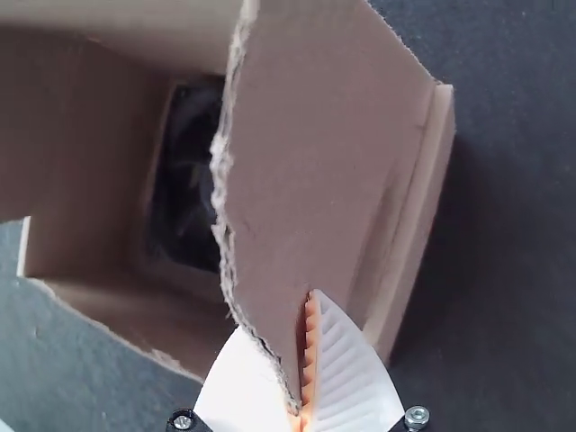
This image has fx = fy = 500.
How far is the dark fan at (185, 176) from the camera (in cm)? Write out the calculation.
Real span ≈ 10.2 cm
Opposite edges: (184, 264), (187, 85)
Apparent span = √((187 − 184)² + (264 − 85)²) = 179 px
Depth = focal length × real span ÷ apparent span = 500 × 10.2 ÷ 179 = 28.5 cm
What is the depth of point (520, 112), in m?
0.217
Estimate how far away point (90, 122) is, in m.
0.231
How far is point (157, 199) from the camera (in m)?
0.277
